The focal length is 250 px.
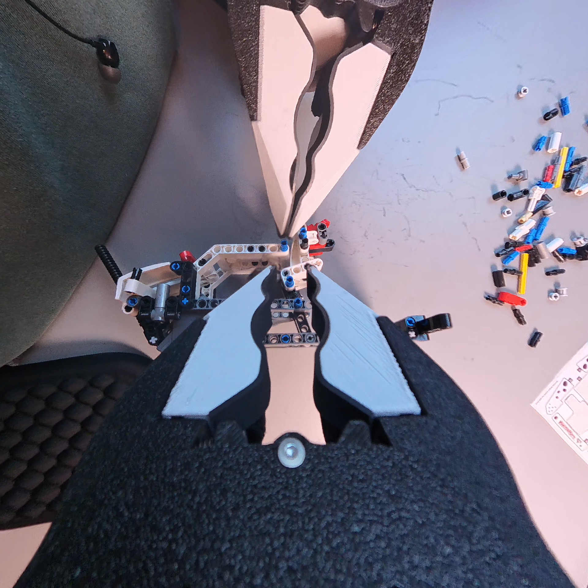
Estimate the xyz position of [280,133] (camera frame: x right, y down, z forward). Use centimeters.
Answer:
(-0.7, -8.4, 12.9)

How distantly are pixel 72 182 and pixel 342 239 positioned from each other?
210 mm

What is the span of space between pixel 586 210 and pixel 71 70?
0.444 m

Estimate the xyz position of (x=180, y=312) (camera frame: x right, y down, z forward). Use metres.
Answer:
(-0.076, 0.013, 0.167)

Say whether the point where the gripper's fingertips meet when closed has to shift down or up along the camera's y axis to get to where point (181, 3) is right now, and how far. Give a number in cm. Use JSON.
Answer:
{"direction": "up", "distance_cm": 24.3}

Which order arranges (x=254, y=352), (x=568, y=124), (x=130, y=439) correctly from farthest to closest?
(x=568, y=124), (x=254, y=352), (x=130, y=439)

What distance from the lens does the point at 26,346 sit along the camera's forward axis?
0.660 feet

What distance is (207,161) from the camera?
0.729 ft

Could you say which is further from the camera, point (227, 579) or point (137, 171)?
point (137, 171)

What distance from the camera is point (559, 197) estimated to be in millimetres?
244

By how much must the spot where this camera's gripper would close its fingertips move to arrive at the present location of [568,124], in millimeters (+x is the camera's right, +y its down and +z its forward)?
(272, -154, 92)

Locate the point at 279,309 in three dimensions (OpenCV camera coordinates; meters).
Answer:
(-0.009, 0.010, 0.161)

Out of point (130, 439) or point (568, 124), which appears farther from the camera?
point (568, 124)

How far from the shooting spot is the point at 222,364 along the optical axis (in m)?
0.076

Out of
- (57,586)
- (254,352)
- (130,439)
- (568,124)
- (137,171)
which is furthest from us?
(568,124)

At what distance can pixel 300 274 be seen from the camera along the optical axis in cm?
16.9

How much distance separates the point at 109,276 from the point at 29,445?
0.144 metres

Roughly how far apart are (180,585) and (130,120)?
271 millimetres

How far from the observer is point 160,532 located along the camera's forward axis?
41 millimetres

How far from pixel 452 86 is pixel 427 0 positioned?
0.170 meters

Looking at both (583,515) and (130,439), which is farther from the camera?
(583,515)

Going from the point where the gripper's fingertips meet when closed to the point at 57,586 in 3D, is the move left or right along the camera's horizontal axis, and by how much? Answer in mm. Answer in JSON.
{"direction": "left", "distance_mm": 35}

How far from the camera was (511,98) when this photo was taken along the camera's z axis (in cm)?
24.1

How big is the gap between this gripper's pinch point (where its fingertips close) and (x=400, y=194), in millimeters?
153

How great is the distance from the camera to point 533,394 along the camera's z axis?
243mm

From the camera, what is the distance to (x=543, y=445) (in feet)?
0.802

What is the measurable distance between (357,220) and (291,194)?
0.350 ft
